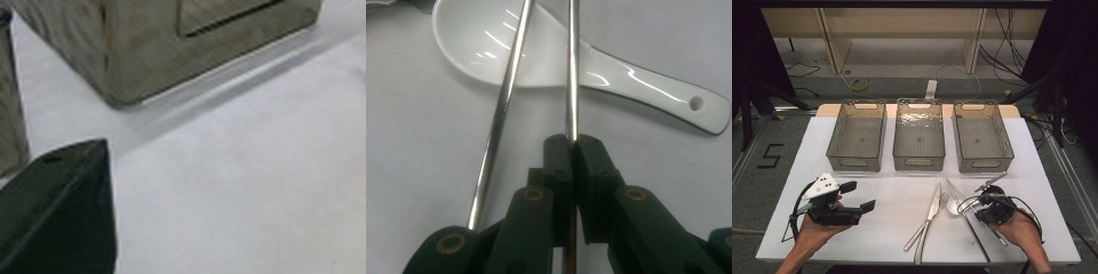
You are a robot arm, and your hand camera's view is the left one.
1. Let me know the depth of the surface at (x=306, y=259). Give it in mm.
~232 mm.
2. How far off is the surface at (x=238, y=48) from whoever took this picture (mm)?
~315 mm.
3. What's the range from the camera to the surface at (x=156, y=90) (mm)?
~295 mm.
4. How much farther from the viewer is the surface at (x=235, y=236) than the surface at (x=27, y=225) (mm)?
~166 mm.
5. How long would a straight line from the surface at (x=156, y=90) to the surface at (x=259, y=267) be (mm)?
~109 mm.
